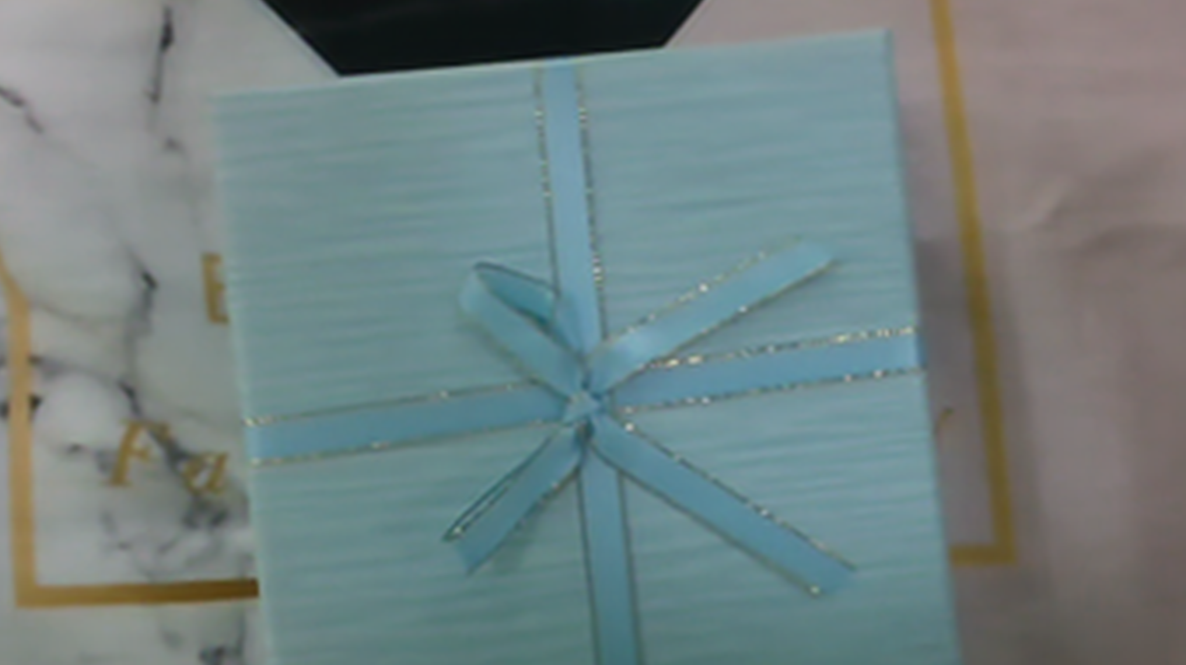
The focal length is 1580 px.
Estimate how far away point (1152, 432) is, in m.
0.43
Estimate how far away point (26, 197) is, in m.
0.41
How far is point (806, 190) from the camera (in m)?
0.35
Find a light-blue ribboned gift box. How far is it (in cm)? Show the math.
Position in the image: (596, 516)
Edges: (247, 438), (922, 362)
Apparent span = sqrt((922 - 247)**2 + (438 - 362)**2) = 679 px
Actual span ~ 14.9 cm
Distance = focal length * actual span / apparent span = 1580 * 14.9 / 679 = 34.7 cm
